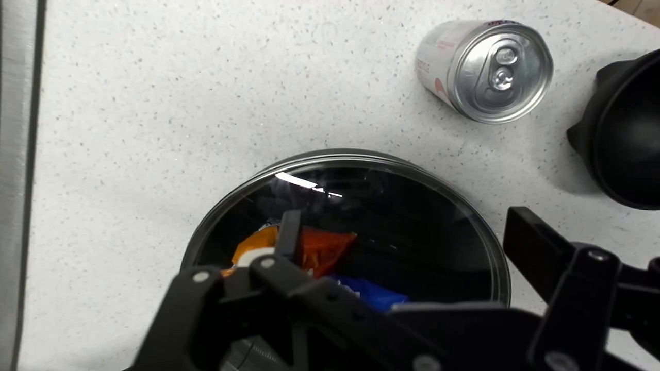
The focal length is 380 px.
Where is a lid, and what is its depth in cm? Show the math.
Location: (502, 78)
Edge pixels: (464, 52), (542, 96)
Span in the image = √((542 - 464)² + (96 - 52)²) = 90 px
Real span ≈ 5.1 cm
Depth = focal length × real span / span in the image = 380 × 5.1 / 90 = 21.5 cm
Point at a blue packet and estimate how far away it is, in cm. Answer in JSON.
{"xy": [381, 298], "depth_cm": 37.2}
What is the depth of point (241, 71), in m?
0.306
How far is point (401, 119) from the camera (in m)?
0.322
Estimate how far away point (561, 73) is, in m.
0.307
